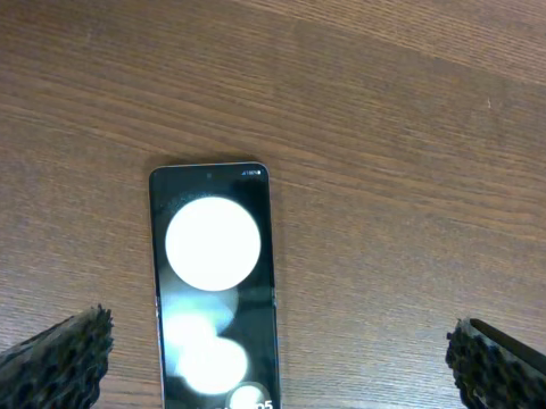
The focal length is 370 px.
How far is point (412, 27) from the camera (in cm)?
24.7
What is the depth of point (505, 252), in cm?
25.5
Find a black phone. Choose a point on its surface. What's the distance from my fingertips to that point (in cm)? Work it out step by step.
Where the fingertips would meet: pixel (284, 335), depth: about 9.5 cm
Black phone: pixel (211, 198), depth: about 22.4 cm
Forward = object depth - fingertip depth = 22.4 - 9.5 = 12.9 cm
Right of the fingertips: about -4.6 cm
Down from the fingertips: about -3.8 cm
Distance = sqrt(forward^2 + right^2 + down^2) = sqrt(12.9^2 + (-4.6)^2 + (-3.8)^2) = 14.2 cm
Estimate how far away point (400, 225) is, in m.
0.25
